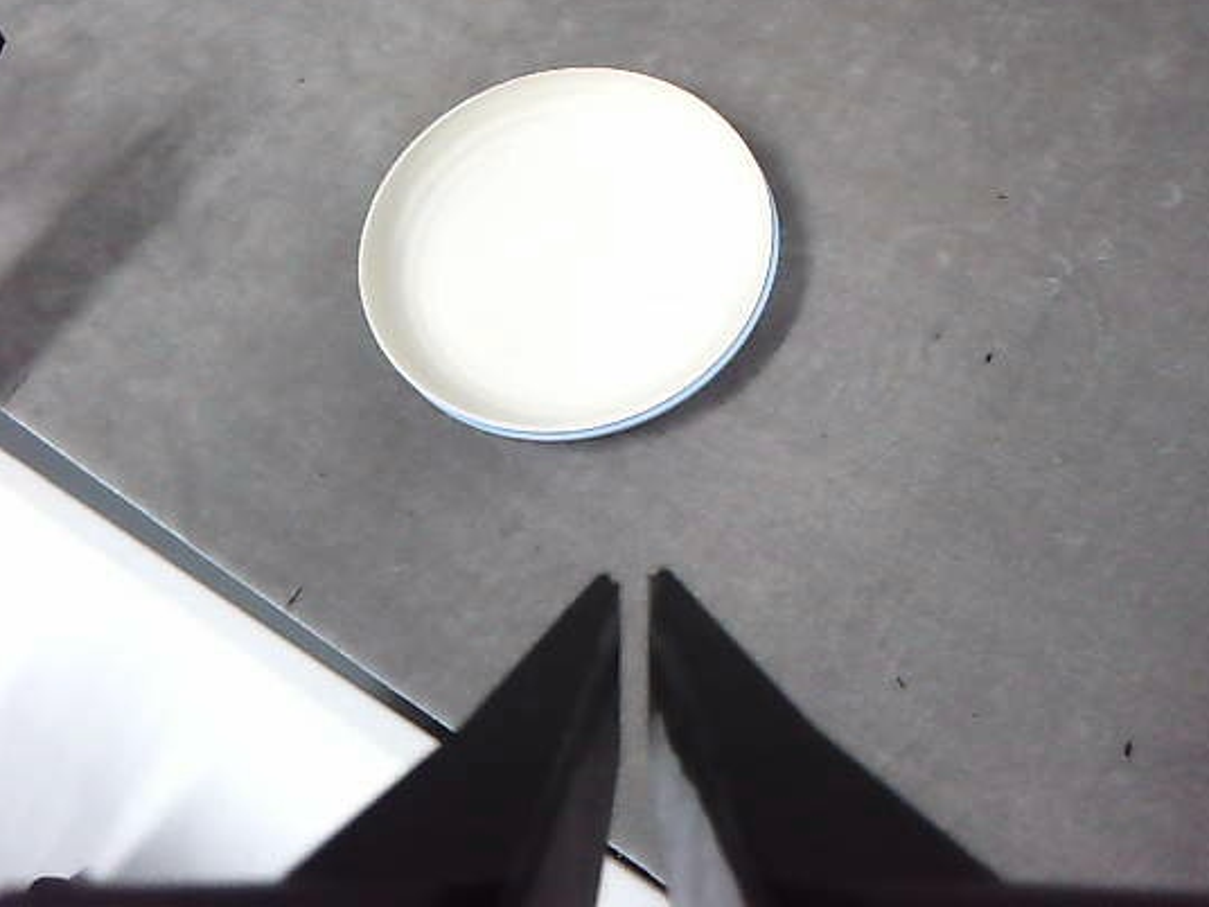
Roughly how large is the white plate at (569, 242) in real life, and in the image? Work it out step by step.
True size ~ 20.1 cm
Edges: (382, 347), (754, 161)
Apparent size = sqrt((754 - 382)**2 + (347 - 161)**2) = 416 px
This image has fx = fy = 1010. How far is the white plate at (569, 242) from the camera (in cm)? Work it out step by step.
Distance from the camera = focal length * true size / apparent size = 1010 * 20.1 / 416 = 48.8 cm
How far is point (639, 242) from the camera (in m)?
0.501
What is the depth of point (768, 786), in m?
0.076
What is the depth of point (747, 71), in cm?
55.4
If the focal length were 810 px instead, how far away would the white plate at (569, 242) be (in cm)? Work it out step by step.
Distance from the camera = focal length * true size / apparent size = 810 * 20.1 / 416 = 39.1 cm
